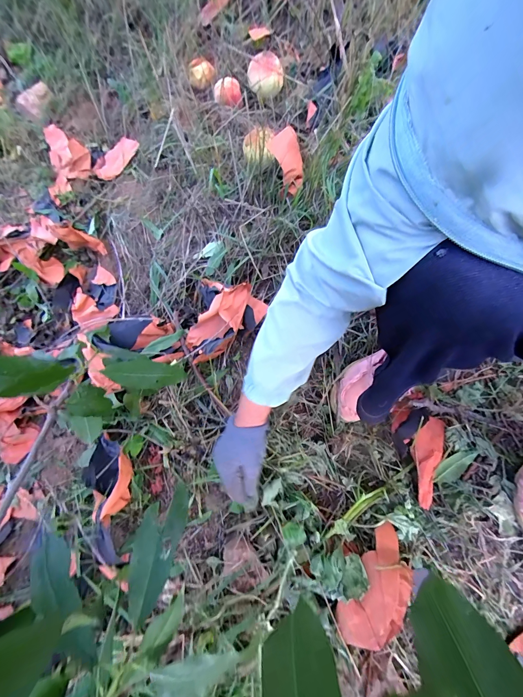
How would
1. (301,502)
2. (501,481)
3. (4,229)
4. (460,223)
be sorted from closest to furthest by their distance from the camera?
(460,223), (301,502), (501,481), (4,229)

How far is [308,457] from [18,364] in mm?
406

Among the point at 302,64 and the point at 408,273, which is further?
the point at 302,64

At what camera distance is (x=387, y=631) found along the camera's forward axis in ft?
1.140

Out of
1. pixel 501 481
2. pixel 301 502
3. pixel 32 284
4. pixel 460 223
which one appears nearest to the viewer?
pixel 460 223

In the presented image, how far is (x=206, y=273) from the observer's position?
584 millimetres

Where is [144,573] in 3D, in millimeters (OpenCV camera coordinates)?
(-89, 170, 223)

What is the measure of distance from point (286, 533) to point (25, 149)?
123.7cm

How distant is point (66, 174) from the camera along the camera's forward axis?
0.851m

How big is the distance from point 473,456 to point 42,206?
1.134m

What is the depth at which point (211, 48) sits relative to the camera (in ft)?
2.833

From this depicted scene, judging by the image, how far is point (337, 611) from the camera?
1.253 feet

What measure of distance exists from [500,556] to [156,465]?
56.9 centimetres

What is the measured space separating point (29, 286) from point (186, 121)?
561 mm

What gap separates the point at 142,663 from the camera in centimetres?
20.3

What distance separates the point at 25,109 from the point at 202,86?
60.9 centimetres

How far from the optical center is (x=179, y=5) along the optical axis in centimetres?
79.4

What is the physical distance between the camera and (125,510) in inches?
20.51

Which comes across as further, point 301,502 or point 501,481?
point 501,481

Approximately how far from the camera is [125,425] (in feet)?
1.825

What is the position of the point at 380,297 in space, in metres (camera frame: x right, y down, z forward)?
(0.096, -0.041, 0.238)

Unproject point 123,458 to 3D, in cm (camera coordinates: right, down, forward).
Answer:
(-23.5, 18.7, 50.3)

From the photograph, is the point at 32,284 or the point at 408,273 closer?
the point at 408,273
